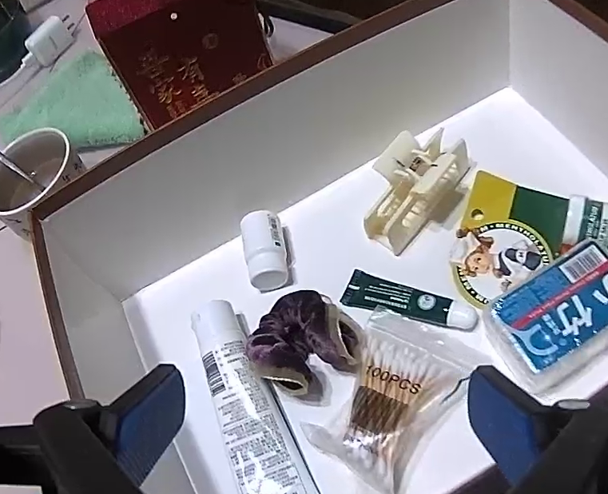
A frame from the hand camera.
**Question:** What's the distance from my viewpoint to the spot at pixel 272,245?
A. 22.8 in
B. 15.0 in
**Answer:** B. 15.0 in

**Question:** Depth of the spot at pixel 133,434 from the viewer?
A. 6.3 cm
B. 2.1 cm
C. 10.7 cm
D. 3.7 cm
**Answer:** C. 10.7 cm

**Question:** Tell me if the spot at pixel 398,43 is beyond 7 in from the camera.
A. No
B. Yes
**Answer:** B. Yes

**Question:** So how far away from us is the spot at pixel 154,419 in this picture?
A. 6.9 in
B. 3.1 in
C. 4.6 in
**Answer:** C. 4.6 in

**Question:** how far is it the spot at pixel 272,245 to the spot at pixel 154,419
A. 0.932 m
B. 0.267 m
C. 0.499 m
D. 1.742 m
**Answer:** B. 0.267 m

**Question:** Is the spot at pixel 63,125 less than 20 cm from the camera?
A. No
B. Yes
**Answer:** A. No

